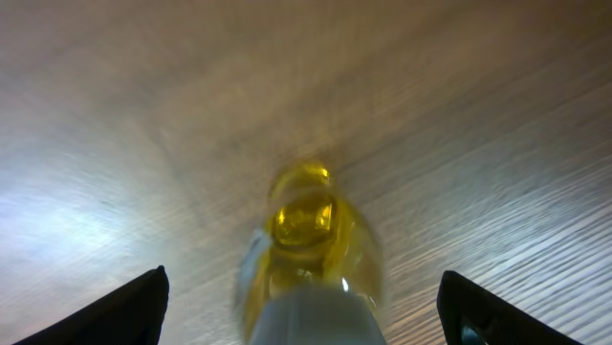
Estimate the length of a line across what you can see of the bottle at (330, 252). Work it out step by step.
Real size ≈ 9.4 cm
Edge pixels: (247, 253), (381, 252)
Apparent size = √((381 − 247)² + (253 − 252)²) = 134 px
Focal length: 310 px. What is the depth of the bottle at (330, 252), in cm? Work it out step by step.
Depth = focal length × real size / apparent size = 310 × 9.4 / 134 = 21.7 cm
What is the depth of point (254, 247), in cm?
21.7
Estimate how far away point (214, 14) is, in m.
0.202
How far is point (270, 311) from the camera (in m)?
0.220
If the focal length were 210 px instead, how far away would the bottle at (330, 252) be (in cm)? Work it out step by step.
Depth = focal length × real size / apparent size = 210 × 9.4 / 134 = 14.7 cm
